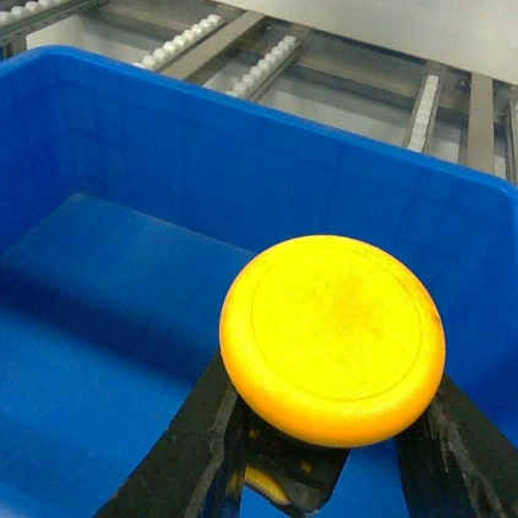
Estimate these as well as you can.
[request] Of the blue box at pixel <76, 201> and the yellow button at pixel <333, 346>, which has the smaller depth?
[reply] the yellow button
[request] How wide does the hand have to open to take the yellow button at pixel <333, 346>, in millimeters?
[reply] approx. 35 mm
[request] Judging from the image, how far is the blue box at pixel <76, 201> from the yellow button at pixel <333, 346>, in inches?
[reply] approx. 19.4 in
